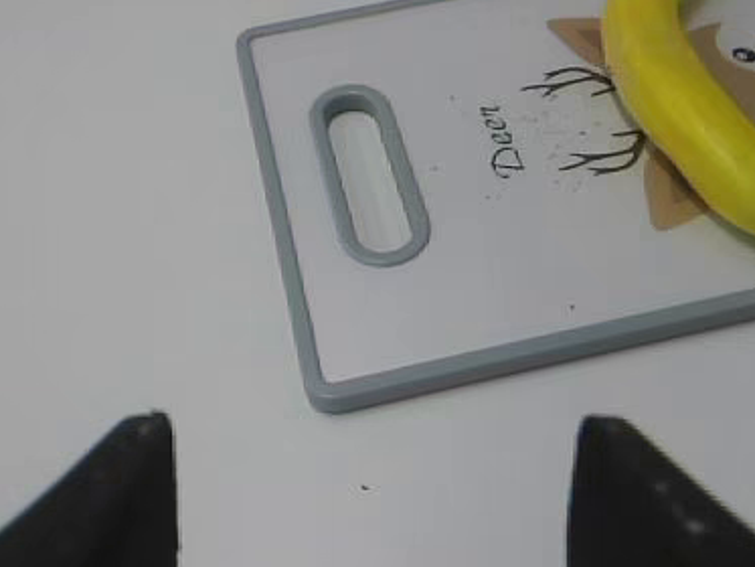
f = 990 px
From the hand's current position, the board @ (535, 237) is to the right.
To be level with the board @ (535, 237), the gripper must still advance 29.1 centimeters.
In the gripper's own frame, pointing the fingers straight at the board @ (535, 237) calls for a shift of 7.3 centimeters right and 7.8 centimeters down.
